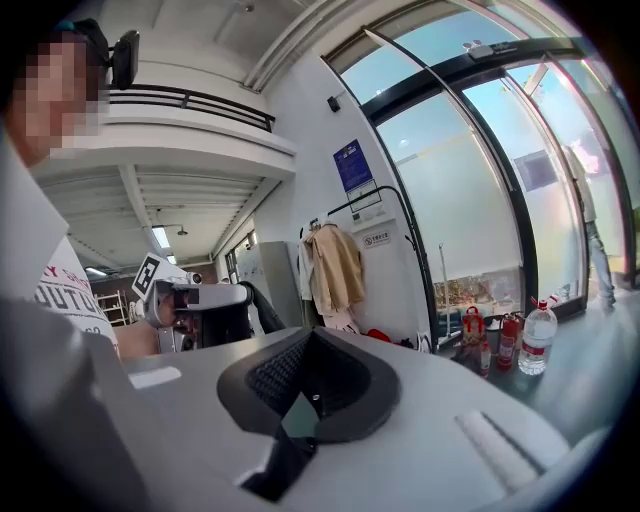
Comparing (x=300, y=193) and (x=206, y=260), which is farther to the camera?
(x=206, y=260)

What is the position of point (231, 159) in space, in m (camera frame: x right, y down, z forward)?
(-0.938, -1.011, 1.345)

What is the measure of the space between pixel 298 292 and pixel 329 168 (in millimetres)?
1648

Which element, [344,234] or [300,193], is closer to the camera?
[344,234]

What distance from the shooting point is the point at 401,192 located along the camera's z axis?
4.184 feet

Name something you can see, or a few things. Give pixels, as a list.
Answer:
- coat rack [361, 196]

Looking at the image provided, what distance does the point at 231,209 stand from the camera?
279.0 centimetres

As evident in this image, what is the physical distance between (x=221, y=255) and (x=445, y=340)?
5843mm

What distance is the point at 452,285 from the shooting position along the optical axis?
122.4 cm

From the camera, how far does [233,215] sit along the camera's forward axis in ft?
10.06

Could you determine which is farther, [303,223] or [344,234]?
[303,223]

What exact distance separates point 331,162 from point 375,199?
0.66 m

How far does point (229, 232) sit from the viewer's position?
3526 millimetres

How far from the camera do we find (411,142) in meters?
1.20

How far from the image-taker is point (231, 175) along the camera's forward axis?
1.87 m

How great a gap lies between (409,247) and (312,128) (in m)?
1.76

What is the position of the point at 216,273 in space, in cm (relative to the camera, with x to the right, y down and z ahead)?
(-375.4, 75.5, 492.7)

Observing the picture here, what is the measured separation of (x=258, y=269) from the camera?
187.5cm
